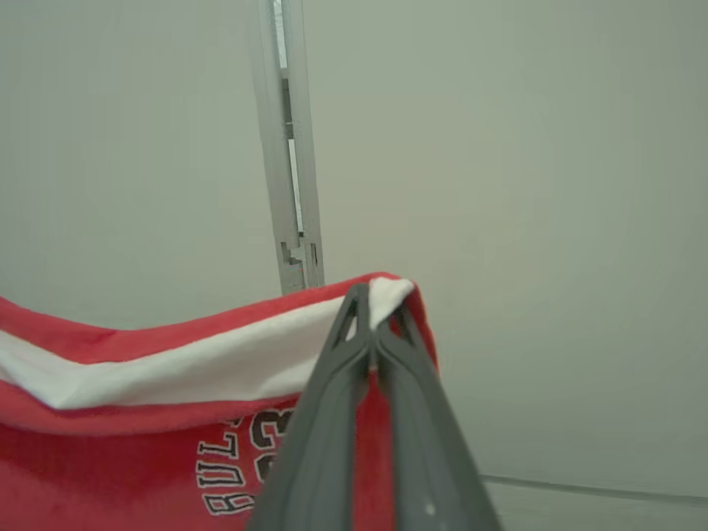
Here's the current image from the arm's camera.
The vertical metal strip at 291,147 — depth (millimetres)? 537 mm.
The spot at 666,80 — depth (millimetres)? 410 mm.
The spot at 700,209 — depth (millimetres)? 438 mm.
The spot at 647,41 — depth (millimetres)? 403 mm.
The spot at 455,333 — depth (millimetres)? 552 mm.
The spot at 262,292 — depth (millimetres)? 606 mm.
